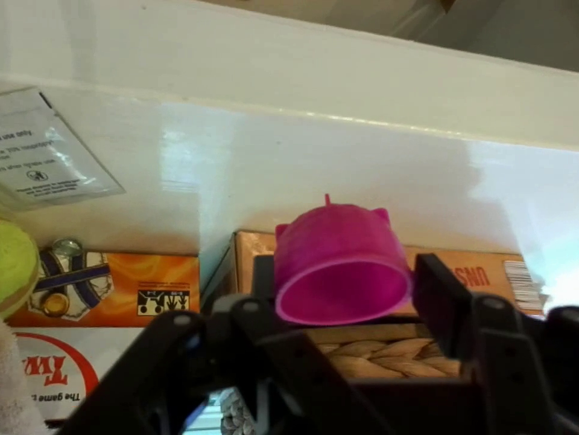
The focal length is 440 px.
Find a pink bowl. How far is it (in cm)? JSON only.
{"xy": [339, 233], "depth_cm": 15.6}
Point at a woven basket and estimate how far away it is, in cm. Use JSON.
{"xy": [390, 356], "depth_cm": 27.9}
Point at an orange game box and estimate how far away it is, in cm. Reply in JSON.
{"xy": [119, 290], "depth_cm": 28.8}
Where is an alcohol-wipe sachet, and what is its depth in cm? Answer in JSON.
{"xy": [17, 151], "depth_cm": 20.3}
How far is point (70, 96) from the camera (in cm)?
17.8
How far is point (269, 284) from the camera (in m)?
0.140
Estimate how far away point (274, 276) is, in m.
0.158
